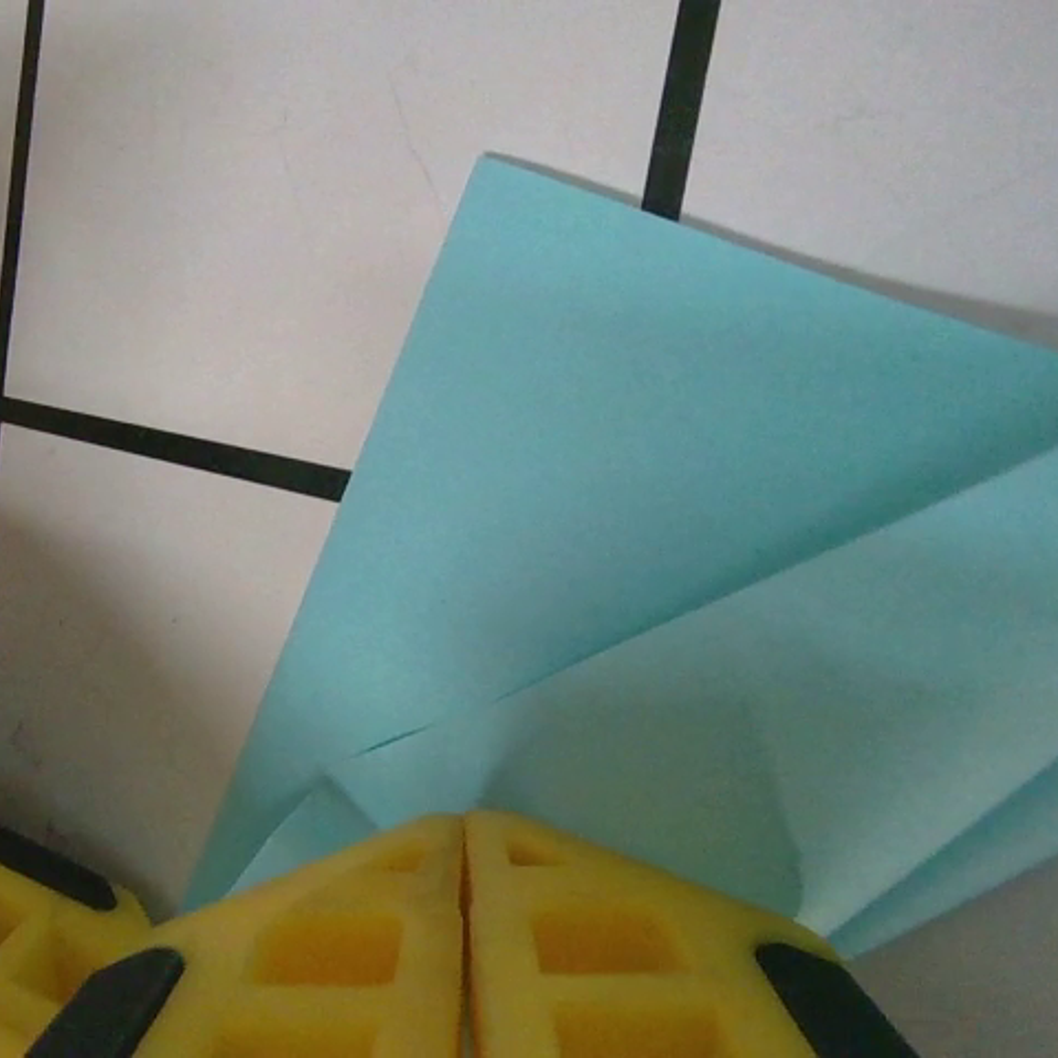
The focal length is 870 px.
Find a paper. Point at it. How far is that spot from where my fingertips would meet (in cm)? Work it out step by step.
Where the fingertips would meet: at (466, 859), depth ~ 9.3 cm
Paper: at (640, 413), depth ~ 8.5 cm
Ahead = object depth - fingertip depth = 8.5 - 9.3 = -0.8 cm
Right of the fingertips ~ 1.7 cm
Down from the fingertips ~ -4.7 cm
Distance = sqrt(ahead**2 + right**2 + down**2) = sqrt((-0.8)**2 + 1.7**2 + (-4.7)**2) = 5.1 cm
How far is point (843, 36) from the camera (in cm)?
7.5
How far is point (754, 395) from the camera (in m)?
0.079
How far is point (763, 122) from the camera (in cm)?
7.8
